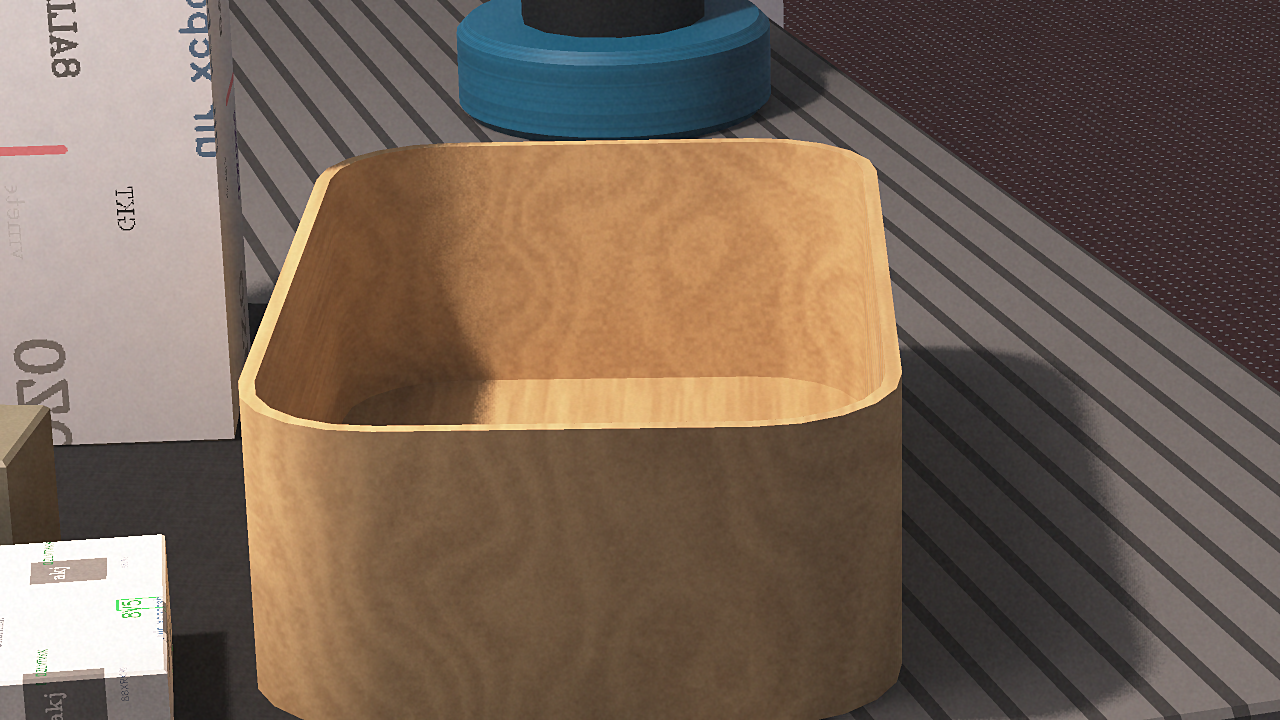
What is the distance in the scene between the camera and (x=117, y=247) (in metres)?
1.015

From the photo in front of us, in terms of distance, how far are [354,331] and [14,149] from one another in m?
0.112

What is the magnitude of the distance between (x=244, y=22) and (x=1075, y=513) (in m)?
0.635

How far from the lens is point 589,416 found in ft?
3.409

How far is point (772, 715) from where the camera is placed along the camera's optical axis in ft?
2.776

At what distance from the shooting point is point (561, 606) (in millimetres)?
838

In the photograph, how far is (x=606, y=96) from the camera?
1.309 m

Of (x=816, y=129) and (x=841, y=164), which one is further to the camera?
(x=816, y=129)

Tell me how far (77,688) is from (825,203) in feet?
1.023

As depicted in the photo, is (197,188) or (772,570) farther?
(197,188)

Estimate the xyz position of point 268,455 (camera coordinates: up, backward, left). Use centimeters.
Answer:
(-2.2, -84.0, 8.6)

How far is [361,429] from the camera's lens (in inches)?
32.53

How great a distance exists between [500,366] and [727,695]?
0.806ft

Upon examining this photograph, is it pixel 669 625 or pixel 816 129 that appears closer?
pixel 669 625

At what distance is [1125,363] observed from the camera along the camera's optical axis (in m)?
1.082

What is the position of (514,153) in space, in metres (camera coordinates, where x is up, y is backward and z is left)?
(0.060, -1.047, 0.036)

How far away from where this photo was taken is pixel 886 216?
48.35 inches
